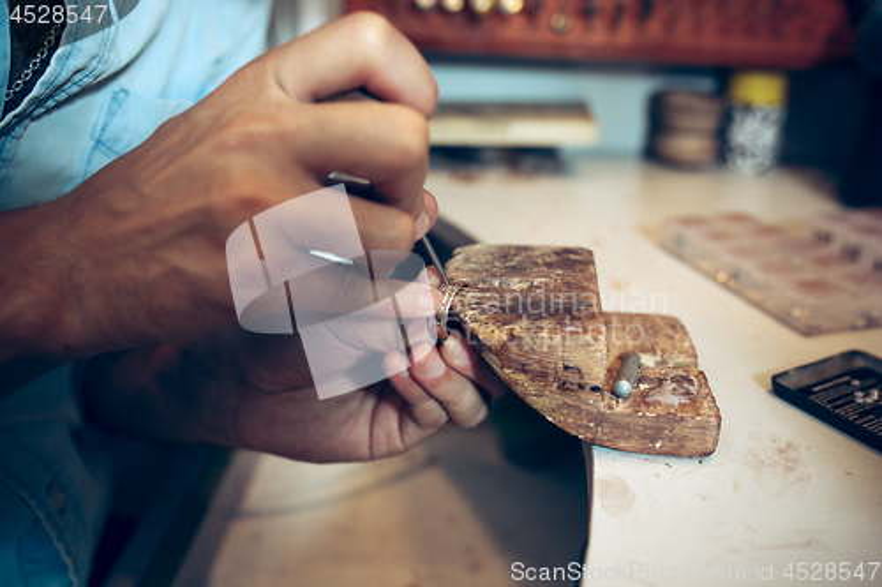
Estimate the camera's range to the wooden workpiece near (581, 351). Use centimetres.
approximately 25.9 cm
